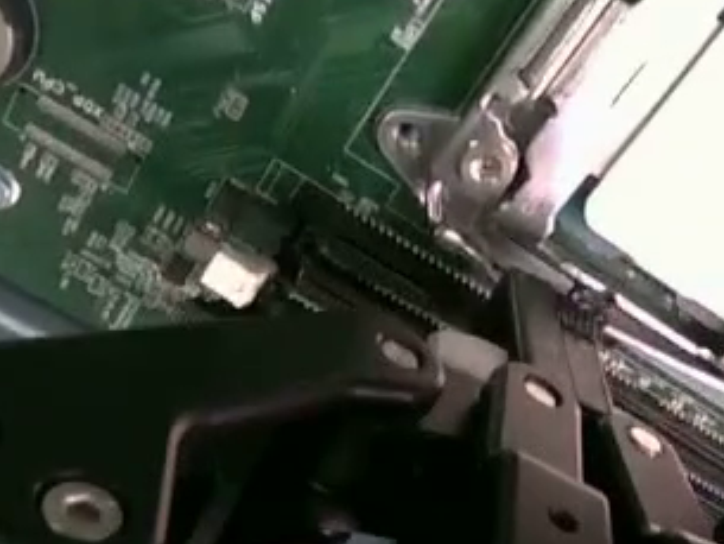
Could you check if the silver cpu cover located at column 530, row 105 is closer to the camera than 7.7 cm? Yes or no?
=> no
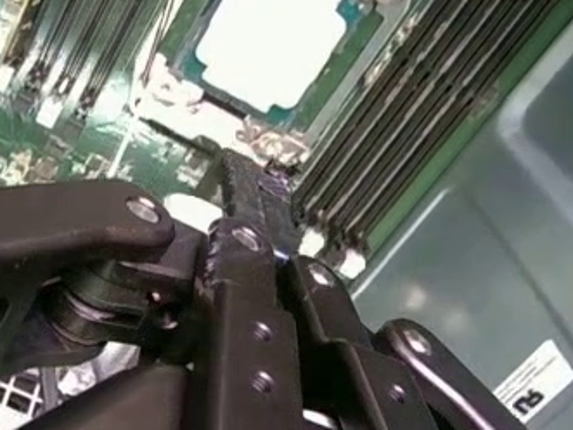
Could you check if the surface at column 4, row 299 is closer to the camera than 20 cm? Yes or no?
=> yes
